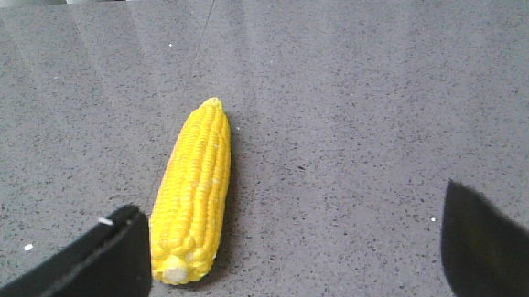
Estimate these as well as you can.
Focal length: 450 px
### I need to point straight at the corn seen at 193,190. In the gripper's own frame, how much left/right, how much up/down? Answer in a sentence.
It's 0.069 meters left and 0.085 meters down in the gripper's frame.

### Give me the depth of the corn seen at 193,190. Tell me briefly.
Its depth is about 0.303 meters.

